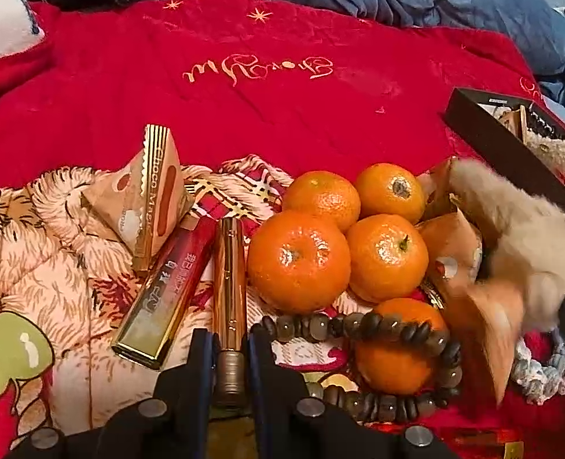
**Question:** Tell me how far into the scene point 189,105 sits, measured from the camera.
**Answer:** Point 189,105 sits about 24.3 cm away.

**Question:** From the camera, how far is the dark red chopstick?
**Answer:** I'd need a view that shows the dark red chopstick, and this one doesn't.

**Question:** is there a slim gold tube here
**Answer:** Yes.

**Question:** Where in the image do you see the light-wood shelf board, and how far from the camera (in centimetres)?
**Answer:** I can't tell, because I don't see any light-wood shelf board.

